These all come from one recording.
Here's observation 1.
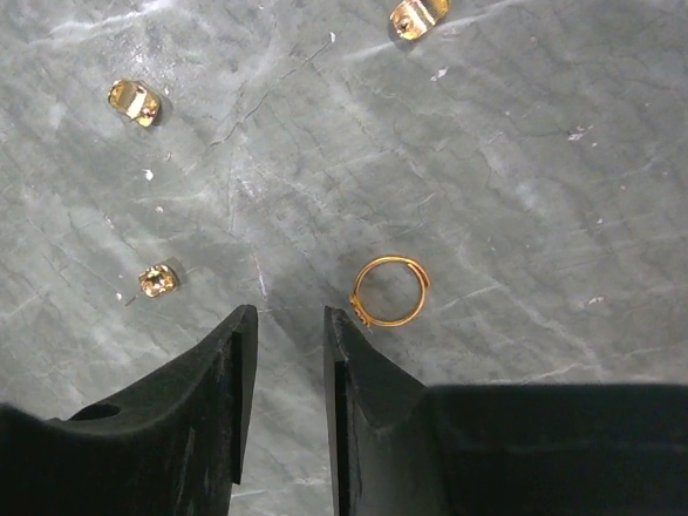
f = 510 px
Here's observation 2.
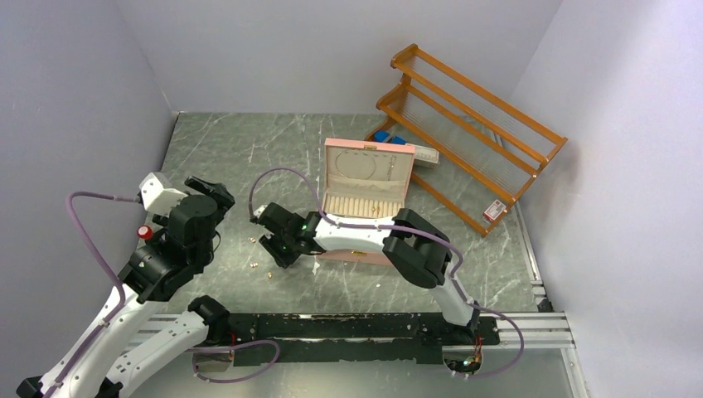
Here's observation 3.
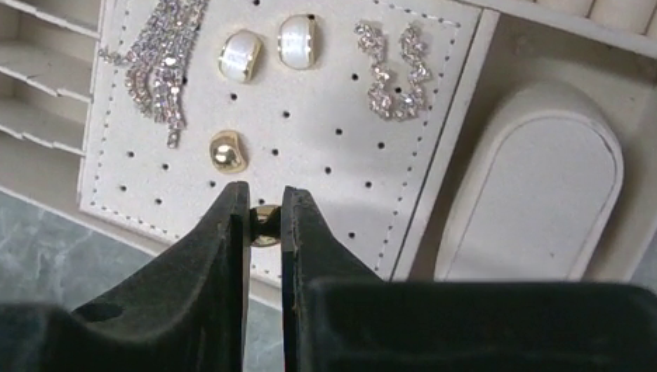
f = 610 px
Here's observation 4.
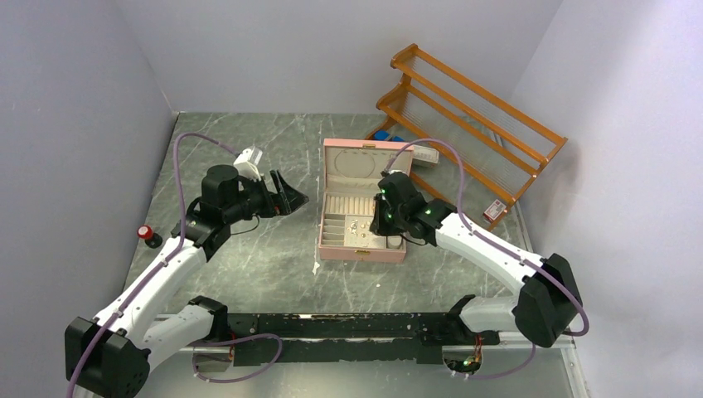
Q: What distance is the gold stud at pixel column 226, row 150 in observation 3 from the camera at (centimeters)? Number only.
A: 18.0
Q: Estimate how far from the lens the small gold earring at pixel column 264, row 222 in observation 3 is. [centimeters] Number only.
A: 14.4
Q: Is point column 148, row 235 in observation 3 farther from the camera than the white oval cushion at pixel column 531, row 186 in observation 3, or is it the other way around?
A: point column 148, row 235 in observation 3
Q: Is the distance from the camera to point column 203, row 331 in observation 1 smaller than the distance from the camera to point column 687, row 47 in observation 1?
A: No.
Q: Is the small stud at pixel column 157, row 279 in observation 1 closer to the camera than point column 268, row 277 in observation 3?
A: Yes.
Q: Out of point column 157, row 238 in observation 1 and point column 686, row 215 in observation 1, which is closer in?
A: point column 686, row 215 in observation 1
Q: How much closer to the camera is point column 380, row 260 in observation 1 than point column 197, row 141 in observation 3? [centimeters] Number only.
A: 3.1
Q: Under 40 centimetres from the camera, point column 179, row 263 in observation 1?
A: Yes.
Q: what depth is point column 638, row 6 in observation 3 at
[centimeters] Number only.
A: 14.8
